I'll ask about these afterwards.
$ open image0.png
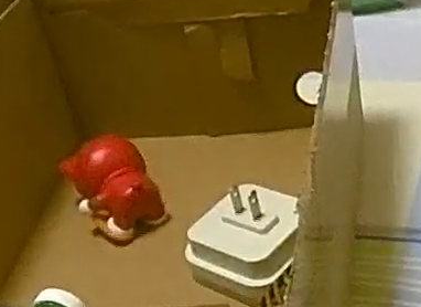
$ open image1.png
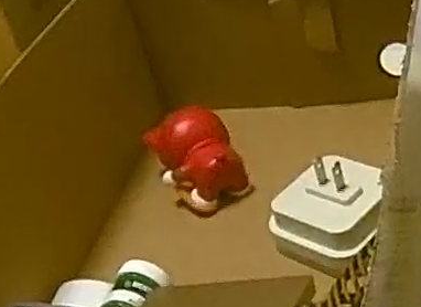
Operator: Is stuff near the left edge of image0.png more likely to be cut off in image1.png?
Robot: No
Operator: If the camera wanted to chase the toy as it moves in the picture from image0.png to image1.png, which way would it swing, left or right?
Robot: Right
